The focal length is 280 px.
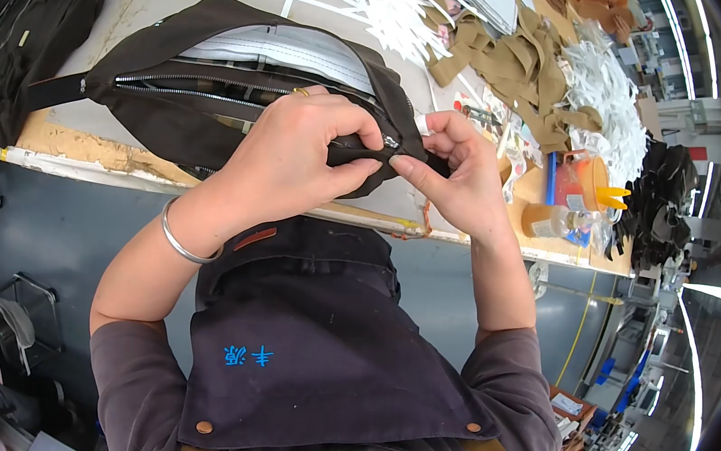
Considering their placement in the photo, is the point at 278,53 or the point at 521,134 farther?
the point at 521,134

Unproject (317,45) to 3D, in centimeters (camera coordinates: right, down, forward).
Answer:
(-3.1, -14.3, 18.8)

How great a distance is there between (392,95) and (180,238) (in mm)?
189

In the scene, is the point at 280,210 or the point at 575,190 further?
the point at 575,190

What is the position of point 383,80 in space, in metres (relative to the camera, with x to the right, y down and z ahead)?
(0.021, -0.115, 0.202)

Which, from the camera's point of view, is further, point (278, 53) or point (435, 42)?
point (435, 42)

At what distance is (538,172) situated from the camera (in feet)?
1.65

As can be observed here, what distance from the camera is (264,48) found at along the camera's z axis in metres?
0.17

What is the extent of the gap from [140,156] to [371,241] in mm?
361

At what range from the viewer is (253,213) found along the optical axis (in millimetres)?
164

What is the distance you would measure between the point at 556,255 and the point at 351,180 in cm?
60.2

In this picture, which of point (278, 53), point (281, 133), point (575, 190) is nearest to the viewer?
point (281, 133)

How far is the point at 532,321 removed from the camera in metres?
0.29

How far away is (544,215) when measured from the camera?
441 mm

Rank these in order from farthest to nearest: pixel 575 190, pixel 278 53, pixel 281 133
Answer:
pixel 575 190 → pixel 278 53 → pixel 281 133

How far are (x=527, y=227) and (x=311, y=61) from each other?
0.48 metres

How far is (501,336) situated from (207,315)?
0.32 meters

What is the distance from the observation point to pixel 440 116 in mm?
207

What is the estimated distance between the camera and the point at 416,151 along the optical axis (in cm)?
22.3

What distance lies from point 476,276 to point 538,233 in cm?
26.7

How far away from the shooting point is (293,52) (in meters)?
0.18

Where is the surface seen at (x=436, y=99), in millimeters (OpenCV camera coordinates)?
(123, -193, 393)

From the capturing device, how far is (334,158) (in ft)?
0.68
